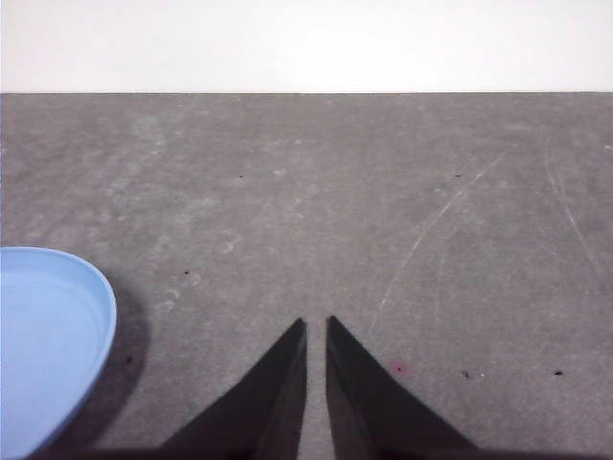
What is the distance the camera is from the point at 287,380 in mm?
86

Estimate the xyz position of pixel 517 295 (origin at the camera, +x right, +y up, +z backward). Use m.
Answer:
(0.141, -0.047, -0.302)

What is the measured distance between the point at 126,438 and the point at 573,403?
0.233 meters

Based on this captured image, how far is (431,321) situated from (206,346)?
0.144 m

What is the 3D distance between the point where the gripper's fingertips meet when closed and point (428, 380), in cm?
14.8

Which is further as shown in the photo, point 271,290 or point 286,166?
point 286,166

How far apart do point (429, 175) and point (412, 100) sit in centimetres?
25.1

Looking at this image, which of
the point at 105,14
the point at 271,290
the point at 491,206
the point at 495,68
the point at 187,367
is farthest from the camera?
the point at 495,68

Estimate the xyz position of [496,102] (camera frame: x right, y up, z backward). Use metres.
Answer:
(0.273, 0.190, -0.650)

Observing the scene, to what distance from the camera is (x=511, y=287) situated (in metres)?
0.309

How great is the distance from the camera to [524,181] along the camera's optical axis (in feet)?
1.452

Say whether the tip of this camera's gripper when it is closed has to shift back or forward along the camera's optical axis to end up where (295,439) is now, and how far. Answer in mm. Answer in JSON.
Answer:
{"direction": "back", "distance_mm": 22}

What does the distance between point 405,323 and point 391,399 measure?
0.209 metres

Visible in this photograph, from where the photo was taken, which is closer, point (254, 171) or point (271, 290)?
point (271, 290)

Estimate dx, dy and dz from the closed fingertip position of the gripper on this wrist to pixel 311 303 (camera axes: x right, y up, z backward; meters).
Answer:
(-0.003, -0.022, -0.173)

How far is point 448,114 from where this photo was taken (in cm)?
60.9

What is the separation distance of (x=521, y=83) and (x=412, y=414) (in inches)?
28.36

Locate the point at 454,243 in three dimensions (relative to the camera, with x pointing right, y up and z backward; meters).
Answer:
(0.114, -0.012, -0.352)

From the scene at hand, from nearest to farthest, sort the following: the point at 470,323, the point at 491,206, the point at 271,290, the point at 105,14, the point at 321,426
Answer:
1. the point at 321,426
2. the point at 470,323
3. the point at 271,290
4. the point at 491,206
5. the point at 105,14

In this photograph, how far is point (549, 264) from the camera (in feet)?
1.081

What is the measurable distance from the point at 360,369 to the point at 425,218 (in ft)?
1.011

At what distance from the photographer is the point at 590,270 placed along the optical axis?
0.324 metres

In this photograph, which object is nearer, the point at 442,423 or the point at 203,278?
the point at 442,423

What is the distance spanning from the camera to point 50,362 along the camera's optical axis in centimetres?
25.2

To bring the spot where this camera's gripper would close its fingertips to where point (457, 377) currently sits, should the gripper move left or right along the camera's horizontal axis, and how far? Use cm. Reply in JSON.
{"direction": "right", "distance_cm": 8.0}

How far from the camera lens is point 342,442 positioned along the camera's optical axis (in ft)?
0.316

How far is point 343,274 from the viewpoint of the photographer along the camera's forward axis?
32.0cm
